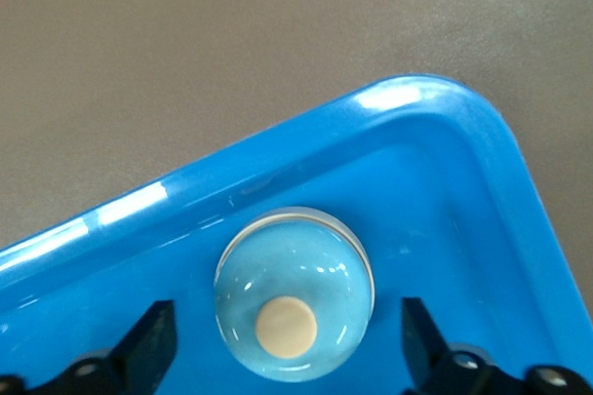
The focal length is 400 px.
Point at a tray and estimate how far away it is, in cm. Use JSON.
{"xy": [408, 158], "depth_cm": 16.2}
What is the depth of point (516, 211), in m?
0.134
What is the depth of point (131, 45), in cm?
17.0
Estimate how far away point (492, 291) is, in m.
0.160
